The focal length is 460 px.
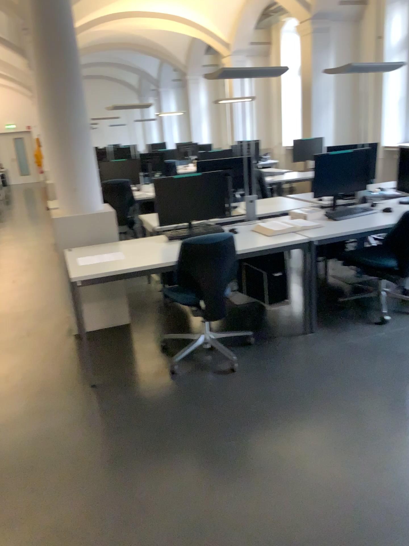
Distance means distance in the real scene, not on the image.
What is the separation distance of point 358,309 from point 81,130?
2599 mm

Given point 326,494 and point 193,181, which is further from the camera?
point 193,181

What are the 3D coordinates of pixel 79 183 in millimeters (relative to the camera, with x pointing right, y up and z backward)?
(-961, 643, -3512)

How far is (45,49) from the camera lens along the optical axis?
3232mm

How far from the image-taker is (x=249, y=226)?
3572 mm

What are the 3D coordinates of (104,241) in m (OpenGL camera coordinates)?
(-0.77, 0.20, -3.55)

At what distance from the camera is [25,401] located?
2756mm

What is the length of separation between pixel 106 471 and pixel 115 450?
0.49 feet

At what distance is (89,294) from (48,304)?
81 cm

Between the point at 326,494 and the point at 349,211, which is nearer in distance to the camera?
the point at 326,494

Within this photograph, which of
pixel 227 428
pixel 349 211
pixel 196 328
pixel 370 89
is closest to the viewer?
pixel 227 428

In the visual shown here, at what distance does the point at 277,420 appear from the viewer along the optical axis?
2.40 meters

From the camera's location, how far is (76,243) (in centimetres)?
348

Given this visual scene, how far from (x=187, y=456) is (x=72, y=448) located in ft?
1.97

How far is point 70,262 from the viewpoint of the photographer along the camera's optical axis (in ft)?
9.75

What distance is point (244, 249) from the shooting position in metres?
3.08

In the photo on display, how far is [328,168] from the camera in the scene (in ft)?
12.7

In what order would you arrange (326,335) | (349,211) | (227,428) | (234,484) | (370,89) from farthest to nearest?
(370,89) → (349,211) → (326,335) → (227,428) → (234,484)

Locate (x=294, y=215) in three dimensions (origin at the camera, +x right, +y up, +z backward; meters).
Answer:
(0.76, 0.43, -3.83)

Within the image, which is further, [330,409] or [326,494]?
[330,409]

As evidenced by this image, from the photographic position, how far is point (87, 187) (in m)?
3.57

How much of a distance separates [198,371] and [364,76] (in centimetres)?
301

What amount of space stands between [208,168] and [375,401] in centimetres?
245
